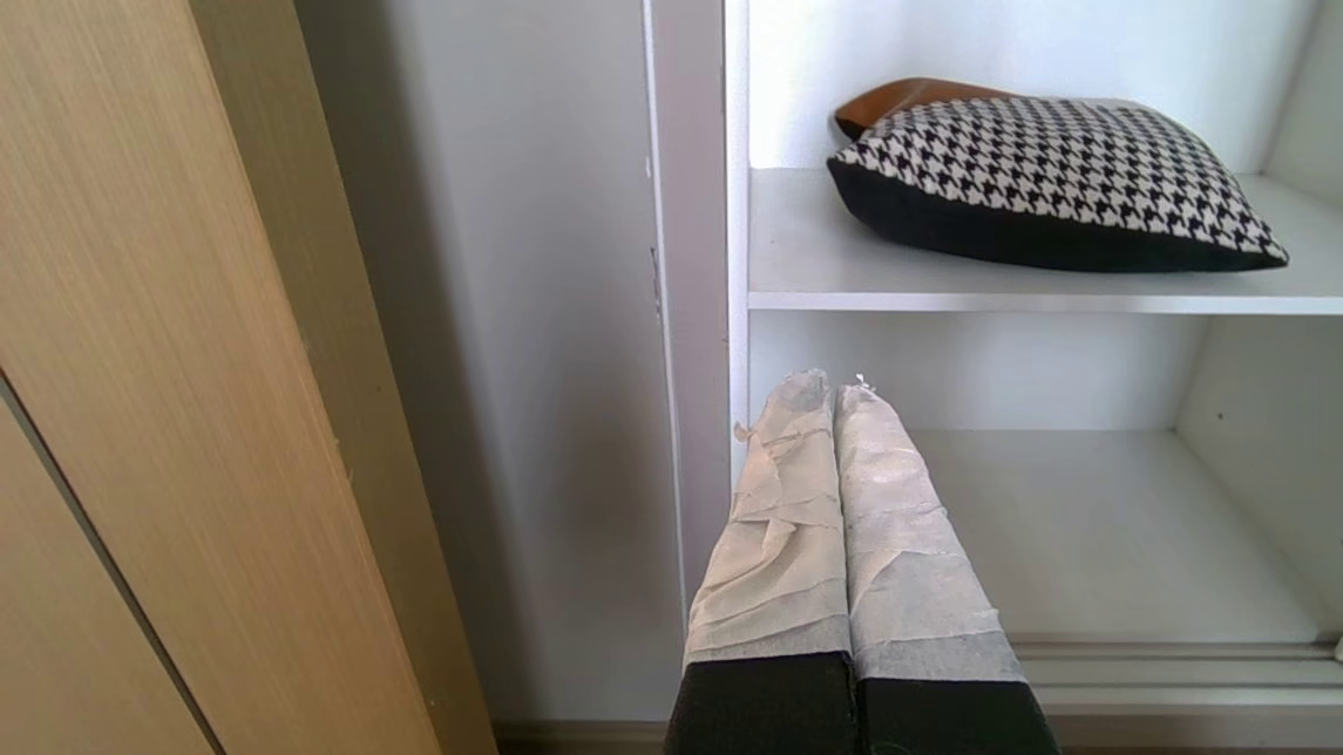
What's the end-to-end length of the cushion (centimeters)? Roughly is fine. Leave out the unit. 39
From the camera, how far is the wooden panel (centimeters)? Roughly is fine. Leave out the unit. 30
How far is the wooden panel from the cushion (centimeters)? Roughly is fine. Leave out the unit. 69
